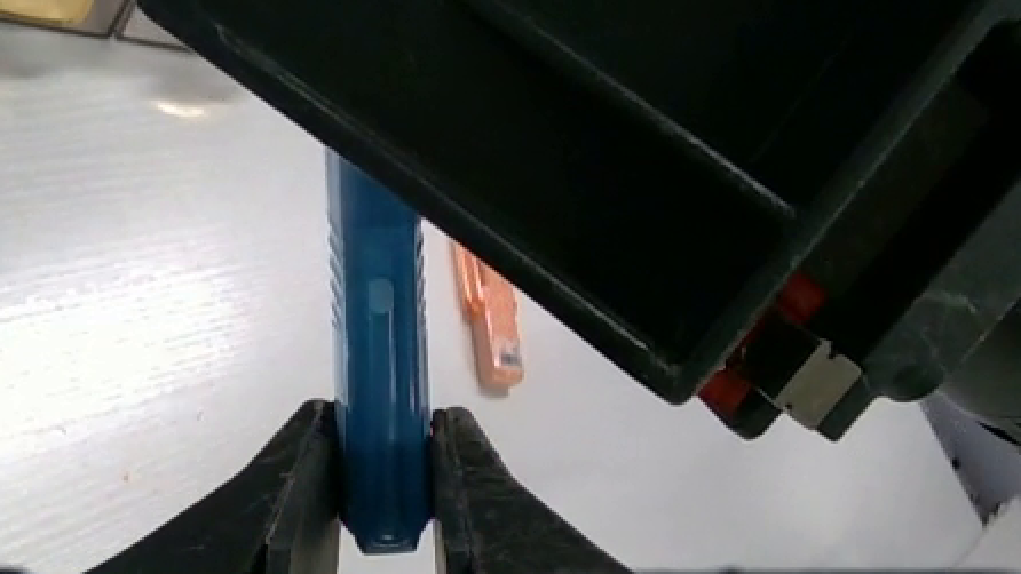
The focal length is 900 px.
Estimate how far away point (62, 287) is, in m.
0.325
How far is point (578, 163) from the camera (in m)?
0.101
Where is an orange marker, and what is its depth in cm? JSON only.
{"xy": [491, 300], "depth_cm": 43.1}
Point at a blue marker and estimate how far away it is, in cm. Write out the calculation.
Position in the image: (383, 415)
Opposite edges: (337, 354), (424, 350)
Size in pixels = √((424 − 337)² + (354 − 350)²) = 87 px
Physical size ≈ 1.2 cm
Distance from the camera = focal length × physical size ÷ size in pixels = 900 × 1.2 ÷ 87 = 12.4 cm
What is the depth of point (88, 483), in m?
0.305
